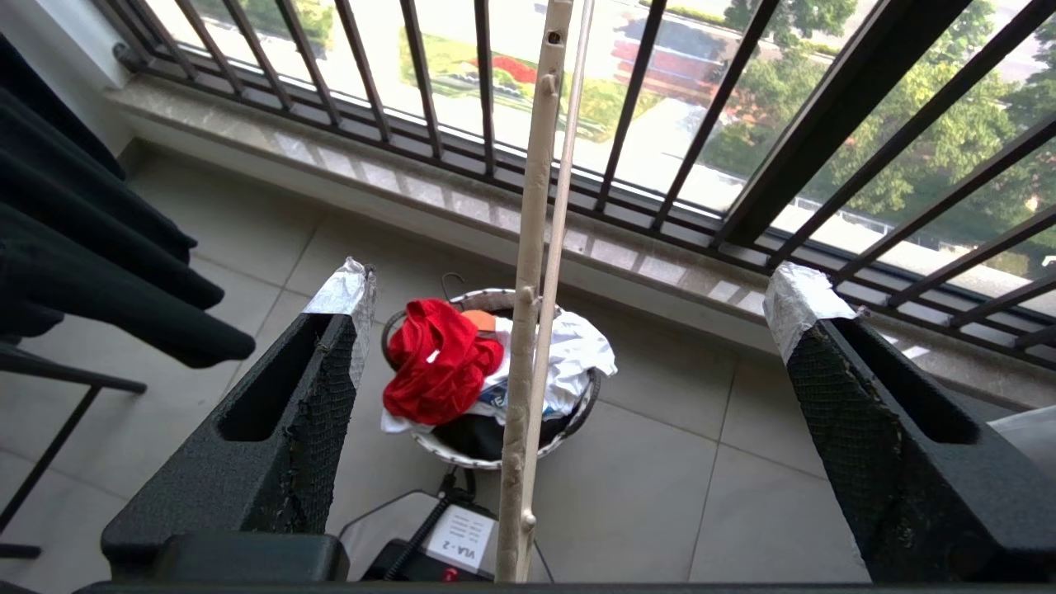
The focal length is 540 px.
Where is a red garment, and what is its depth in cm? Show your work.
Pixel: (434, 388)
Opposite edges: (398, 415), (465, 317)
Apparent size = √((465 − 398)² + (415 − 317)²) = 119 px
Physical size ≈ 21.3 cm
Distance = focal length × physical size ÷ apparent size = 540 × 21.3 ÷ 119 = 96.7 cm
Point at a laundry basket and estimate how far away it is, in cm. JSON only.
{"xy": [489, 299], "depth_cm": 109.5}
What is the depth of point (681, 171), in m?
0.97
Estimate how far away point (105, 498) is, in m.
1.26
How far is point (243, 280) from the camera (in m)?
1.45
